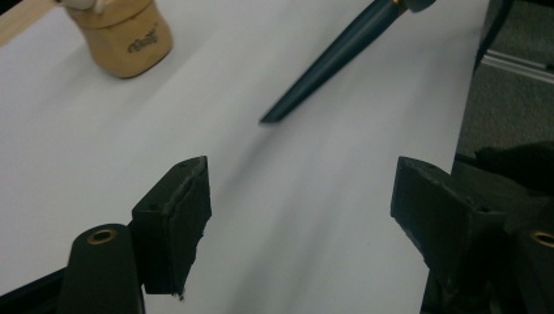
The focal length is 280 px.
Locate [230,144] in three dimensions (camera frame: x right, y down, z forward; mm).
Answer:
(-42, -12, 258)

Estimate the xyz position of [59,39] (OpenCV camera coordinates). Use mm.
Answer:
(-267, -144, 345)

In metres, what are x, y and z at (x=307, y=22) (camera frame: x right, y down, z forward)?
(0.036, -0.160, 0.336)

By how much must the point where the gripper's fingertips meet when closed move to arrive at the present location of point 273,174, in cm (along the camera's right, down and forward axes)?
(-1.3, 0.7, 12.9)

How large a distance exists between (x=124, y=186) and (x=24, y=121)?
0.141 m

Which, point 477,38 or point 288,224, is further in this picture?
point 477,38

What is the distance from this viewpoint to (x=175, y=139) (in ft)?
0.862

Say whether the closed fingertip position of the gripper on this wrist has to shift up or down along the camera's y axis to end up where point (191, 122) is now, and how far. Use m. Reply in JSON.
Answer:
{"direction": "up", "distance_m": 0.041}

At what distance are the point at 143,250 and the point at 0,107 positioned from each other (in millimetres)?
345

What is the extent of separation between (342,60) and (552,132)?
1252 millimetres

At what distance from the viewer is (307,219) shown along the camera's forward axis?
8.79 inches

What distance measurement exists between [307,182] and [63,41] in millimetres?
345

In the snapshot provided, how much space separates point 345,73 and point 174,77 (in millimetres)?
181

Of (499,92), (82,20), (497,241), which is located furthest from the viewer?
(499,92)

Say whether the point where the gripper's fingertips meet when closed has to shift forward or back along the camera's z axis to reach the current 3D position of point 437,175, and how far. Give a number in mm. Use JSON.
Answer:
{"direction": "back", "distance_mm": 30}

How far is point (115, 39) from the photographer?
0.264m

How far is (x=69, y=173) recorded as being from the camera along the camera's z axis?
9.81 inches

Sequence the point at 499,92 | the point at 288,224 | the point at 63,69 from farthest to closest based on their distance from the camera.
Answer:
1. the point at 499,92
2. the point at 63,69
3. the point at 288,224

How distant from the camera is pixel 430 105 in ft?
0.892

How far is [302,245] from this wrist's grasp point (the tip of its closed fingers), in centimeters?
11.7

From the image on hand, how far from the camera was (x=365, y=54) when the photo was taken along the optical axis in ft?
1.006

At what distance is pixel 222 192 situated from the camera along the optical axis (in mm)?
236

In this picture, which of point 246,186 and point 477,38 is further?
point 477,38

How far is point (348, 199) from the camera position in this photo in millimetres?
230

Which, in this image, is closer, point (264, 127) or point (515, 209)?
point (264, 127)

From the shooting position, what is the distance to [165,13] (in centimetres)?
36.0

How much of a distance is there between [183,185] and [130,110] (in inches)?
9.44
